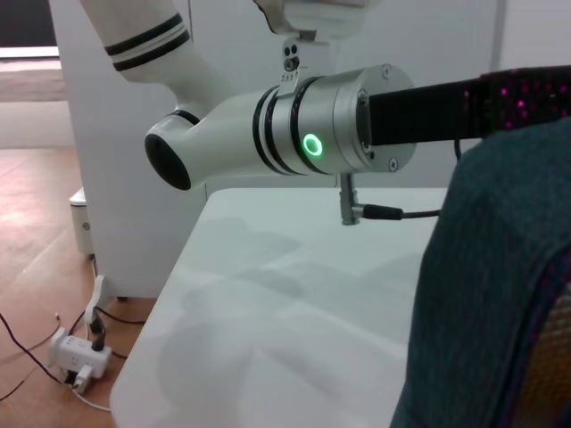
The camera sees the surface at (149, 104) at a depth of 5 feet.
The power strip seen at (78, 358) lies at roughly 5 feet from the camera.
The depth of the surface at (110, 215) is 6 feet.
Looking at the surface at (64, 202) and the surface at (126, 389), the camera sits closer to the surface at (126, 389).
